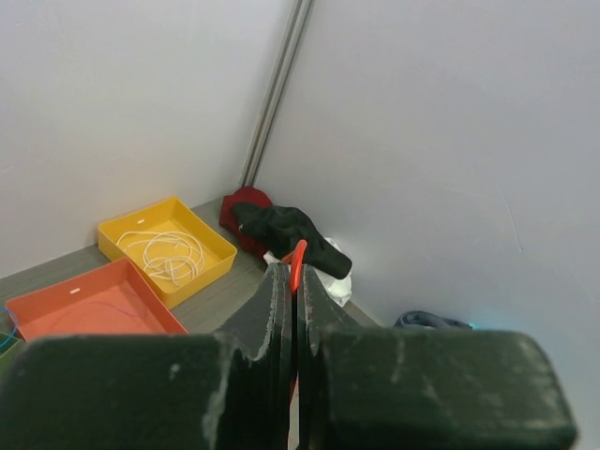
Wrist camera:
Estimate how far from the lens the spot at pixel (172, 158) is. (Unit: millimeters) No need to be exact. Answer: 735 millimeters.
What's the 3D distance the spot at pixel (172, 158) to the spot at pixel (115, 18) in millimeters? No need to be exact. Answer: 286 millimeters.
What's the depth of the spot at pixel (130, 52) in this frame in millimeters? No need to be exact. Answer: 532 millimeters.
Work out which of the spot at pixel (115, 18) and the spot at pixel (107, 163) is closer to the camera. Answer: The spot at pixel (115, 18).
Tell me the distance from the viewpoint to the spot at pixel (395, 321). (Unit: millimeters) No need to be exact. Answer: 830 millimeters.
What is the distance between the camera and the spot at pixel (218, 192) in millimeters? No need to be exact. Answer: 935 millimeters.
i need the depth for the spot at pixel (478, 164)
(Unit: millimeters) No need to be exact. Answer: 640 millimeters.
